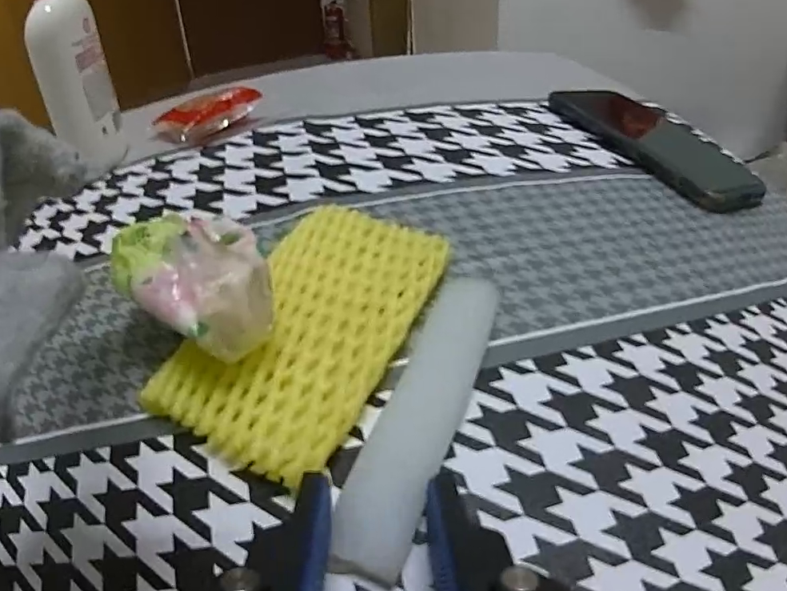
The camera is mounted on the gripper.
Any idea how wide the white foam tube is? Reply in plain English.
2.1 centimeters, roughly.
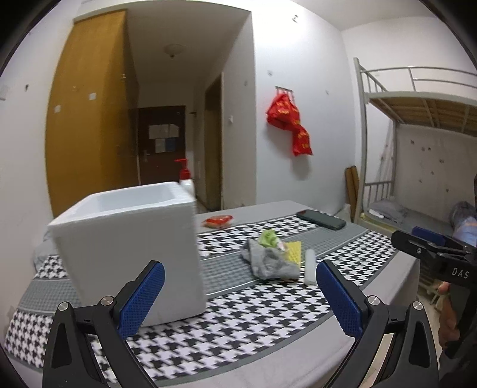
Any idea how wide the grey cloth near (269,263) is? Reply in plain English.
5.7 centimeters, roughly.
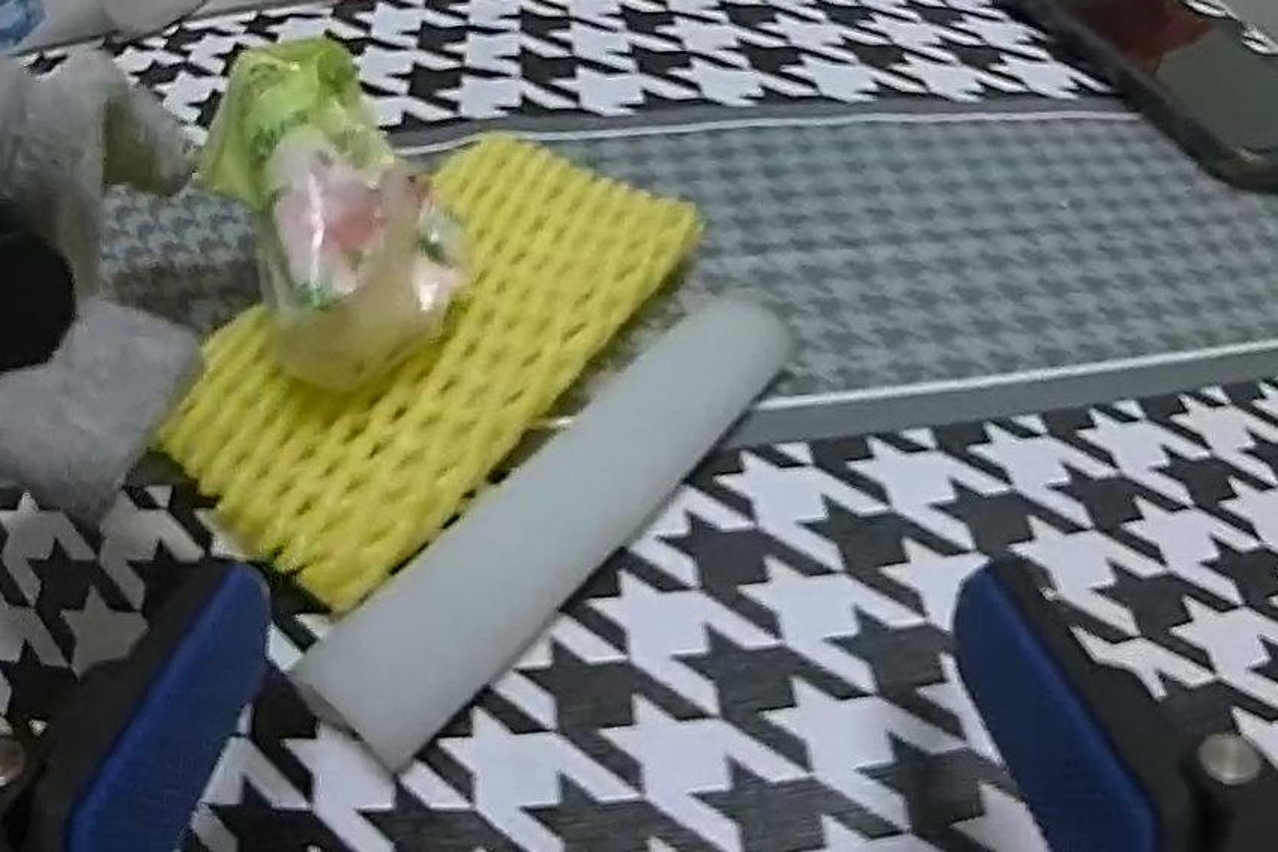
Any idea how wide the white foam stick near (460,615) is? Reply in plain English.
2.1 centimeters, roughly.
